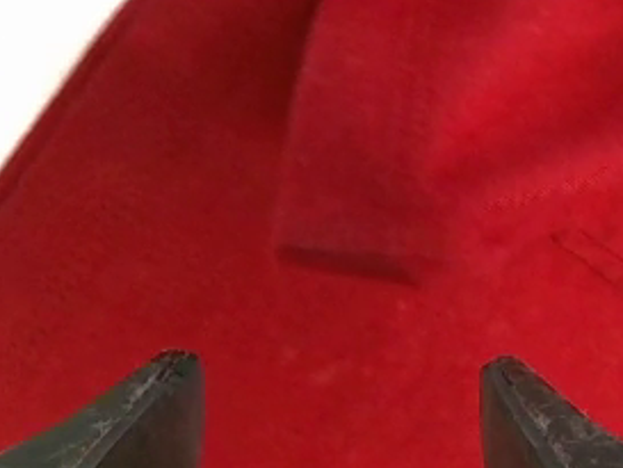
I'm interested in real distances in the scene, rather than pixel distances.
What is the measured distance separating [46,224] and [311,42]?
0.07 metres

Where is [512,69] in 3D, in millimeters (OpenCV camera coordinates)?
(44, -35, 192)

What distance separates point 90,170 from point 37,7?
0.03 metres

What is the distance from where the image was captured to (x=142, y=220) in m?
0.20

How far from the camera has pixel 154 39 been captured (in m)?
0.19

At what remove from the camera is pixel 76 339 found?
0.657 ft

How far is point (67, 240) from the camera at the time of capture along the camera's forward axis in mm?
195

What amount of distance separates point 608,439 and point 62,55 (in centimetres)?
13.4

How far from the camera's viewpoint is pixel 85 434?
0.350ft

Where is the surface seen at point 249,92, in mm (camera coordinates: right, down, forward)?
(-13, -30, 194)

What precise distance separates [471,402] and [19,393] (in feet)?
0.37

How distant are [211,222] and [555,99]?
0.08 metres

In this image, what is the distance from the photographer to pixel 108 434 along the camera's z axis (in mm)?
106

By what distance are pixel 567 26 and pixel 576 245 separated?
0.195 feet

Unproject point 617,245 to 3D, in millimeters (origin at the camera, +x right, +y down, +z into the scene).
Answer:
(81, 3, 230)

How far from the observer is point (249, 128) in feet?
0.65

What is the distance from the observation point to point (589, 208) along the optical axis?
22.5cm

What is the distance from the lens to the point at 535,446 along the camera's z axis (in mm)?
99
